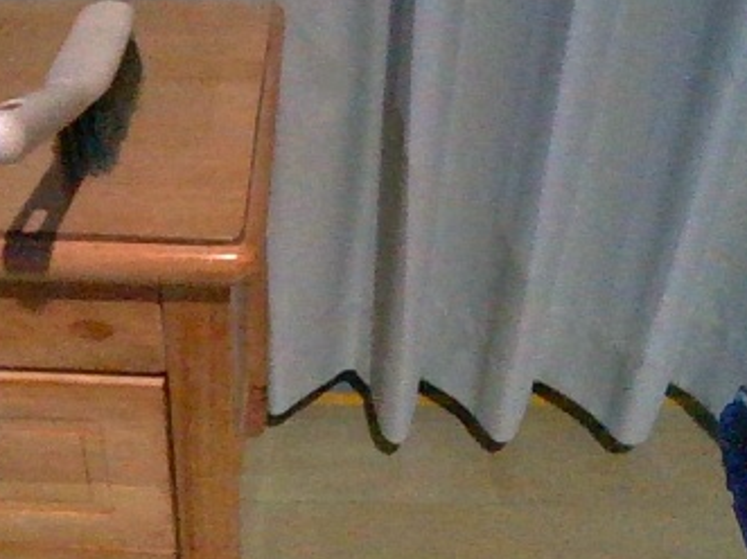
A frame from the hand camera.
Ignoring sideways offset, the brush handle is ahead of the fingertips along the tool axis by 25 cm.
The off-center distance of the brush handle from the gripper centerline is 12 cm to the left.
